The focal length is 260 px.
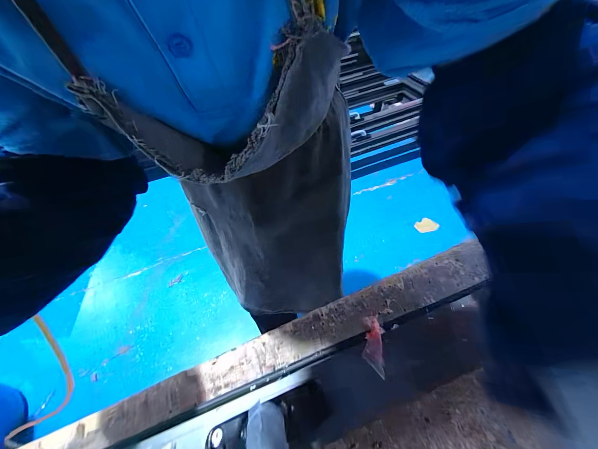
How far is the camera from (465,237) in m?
1.21

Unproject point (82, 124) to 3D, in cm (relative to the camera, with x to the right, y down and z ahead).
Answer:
(-20.0, -9.3, 23.9)

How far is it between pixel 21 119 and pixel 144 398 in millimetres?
274

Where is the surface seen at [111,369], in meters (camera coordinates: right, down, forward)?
(-0.719, 0.554, 0.989)

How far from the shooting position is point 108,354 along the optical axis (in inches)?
40.33

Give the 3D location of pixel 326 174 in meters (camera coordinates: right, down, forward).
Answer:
(0.045, -0.082, 0.426)

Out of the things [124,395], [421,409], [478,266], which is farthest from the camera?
[124,395]

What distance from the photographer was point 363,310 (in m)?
0.30

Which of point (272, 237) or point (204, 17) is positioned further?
point (272, 237)

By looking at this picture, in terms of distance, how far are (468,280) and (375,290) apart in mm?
112

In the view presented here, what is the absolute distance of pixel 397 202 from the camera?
151.9cm

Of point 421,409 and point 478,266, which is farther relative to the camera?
point 478,266

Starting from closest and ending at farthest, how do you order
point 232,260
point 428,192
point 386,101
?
1. point 232,260
2. point 428,192
3. point 386,101

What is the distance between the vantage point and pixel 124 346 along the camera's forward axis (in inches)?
41.04

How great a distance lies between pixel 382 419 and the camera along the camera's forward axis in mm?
234

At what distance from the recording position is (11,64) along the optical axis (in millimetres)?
161

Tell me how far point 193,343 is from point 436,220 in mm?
1304

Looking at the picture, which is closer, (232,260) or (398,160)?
(232,260)

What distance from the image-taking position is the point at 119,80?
0.578 ft

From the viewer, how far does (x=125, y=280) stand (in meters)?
1.28

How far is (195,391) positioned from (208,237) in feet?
1.06

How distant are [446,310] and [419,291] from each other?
0.07m

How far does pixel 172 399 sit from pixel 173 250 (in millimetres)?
1400
